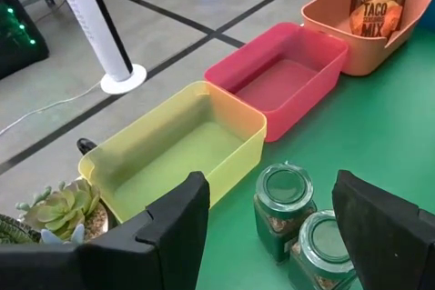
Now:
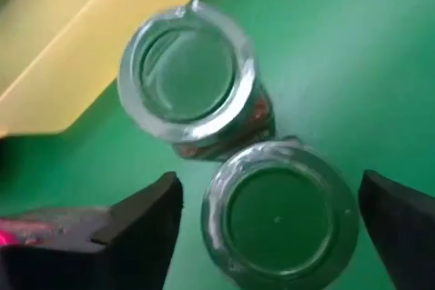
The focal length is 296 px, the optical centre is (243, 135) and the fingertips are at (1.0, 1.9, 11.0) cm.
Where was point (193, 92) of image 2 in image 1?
[285, 193]
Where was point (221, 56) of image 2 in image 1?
[299, 182]
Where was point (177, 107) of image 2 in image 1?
[277, 197]
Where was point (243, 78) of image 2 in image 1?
[308, 192]
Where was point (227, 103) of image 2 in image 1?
[300, 200]
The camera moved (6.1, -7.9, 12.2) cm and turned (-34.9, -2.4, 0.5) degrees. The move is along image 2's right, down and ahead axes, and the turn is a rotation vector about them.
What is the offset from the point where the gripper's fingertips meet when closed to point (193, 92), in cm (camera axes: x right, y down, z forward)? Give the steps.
In image 1: (285, 193)
Lens distortion: small
With the camera's turn undone = (285, 193) rotated by (34.9, 2.4, -0.5) degrees = (301, 4)
Parallax in x = 301 − 193 = 108 px
Pixels from centre = 301 − 243 = 58 px
Depth = (focal length × move right − pixels from centre × move ahead) / parallax = (296 × 6.1 − 58 × 12.2) / 108 = (1805.6 − 707.6) / 108 = 1098 / 108 = 10.2 cm
Right of the camera = (x − centre x) × depth / focal length = (193 − 243) × 10.2 / 296 = -1.7 cm
Down from the camera = (y − centre y) × depth / focal length = (92 − 135) × 10.2 / 296 = -1.5 cm
Offset = (right, down, depth) − fingertips = (-1.7, -1.5, 10.2) − (1.0, 1.9, 11.0) = (-2.7, -3.4, -0.8) cm
Between the fingers? no
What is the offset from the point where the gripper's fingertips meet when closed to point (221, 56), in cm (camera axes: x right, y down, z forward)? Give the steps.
In image 1: (299, 182)
Lens distortion: small
With the camera's turn undone = (299, 182) rotated by (34.9, 2.4, -0.5) degrees = (318, -10)
Parallax in x = 318 − 221 = 97 px
Pixels from centre = 318 − 243 = 75 px
Depth = (focal length × move right − pixels from centre × move ahead) / parallax = (296 × 6.1 − 75 × 12.2) / 97 = (1805.6 − 915) / 97 = 890.6 / 97 = 9.2 cm
Right of the camera = (x − centre x) × depth / focal length = (221 − 243) × 9.2 / 296 = -0.7 cm
Down from the camera = (y − centre y) × depth / focal length = (56 − 135) × 9.2 / 296 = -2.5 cm
Offset = (right, down, depth) − fingertips = (-0.7, -2.5, 9.2) − (1.0, 1.9, 11.0) = (-1.7, -4.4, -1.8) cm
Between the fingers? no
